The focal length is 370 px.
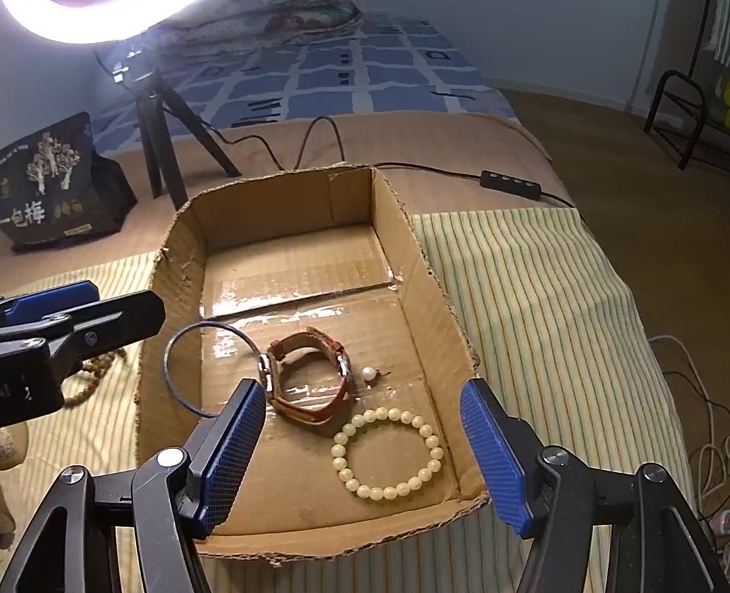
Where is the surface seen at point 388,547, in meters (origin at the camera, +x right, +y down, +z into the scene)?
(0.014, 0.144, 0.173)

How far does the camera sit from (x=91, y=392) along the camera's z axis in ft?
0.749

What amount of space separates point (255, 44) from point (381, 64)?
44.0 cm

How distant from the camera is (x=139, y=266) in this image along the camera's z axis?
30.9 centimetres

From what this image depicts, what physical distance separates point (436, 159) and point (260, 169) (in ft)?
0.698

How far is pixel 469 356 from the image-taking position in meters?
0.179

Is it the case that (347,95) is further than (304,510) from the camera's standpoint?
Yes

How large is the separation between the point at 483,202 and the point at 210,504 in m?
0.355

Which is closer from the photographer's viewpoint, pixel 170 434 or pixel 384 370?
pixel 170 434

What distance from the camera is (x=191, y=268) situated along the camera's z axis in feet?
0.893

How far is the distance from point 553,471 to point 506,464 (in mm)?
12

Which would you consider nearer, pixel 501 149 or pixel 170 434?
pixel 170 434

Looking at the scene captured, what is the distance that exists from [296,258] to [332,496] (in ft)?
0.623

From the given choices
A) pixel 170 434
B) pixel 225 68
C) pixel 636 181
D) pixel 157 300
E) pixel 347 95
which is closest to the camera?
pixel 157 300

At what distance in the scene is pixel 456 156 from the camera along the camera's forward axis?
0.409m

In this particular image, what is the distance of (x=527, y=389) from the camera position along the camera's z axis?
8.92 inches

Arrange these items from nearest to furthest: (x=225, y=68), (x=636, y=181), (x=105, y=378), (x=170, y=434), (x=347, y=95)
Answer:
(x=170, y=434) → (x=105, y=378) → (x=347, y=95) → (x=225, y=68) → (x=636, y=181)

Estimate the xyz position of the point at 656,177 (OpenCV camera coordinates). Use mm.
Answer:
(1100, -443, 990)

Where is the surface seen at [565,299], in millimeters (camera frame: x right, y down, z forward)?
(164, 3, 266)

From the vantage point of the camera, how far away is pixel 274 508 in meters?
0.183

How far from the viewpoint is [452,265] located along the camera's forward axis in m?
0.295

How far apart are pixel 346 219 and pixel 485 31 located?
4.830 feet

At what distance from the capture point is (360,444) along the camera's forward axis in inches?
8.13
